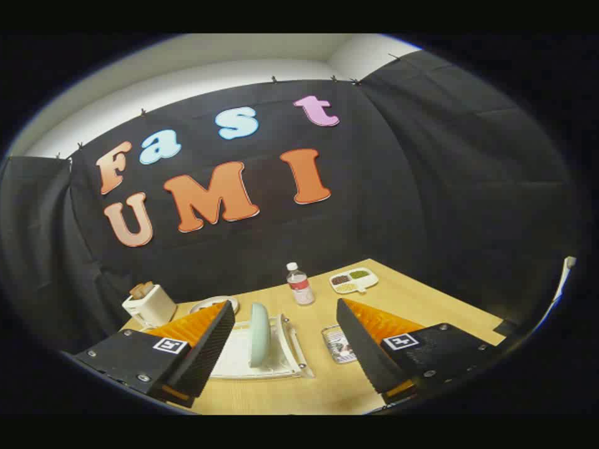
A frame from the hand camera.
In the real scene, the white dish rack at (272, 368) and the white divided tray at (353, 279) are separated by 42.4 cm, point to point.
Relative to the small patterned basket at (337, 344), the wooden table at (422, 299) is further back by 8.2 cm.
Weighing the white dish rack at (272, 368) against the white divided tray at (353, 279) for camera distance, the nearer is the white dish rack.
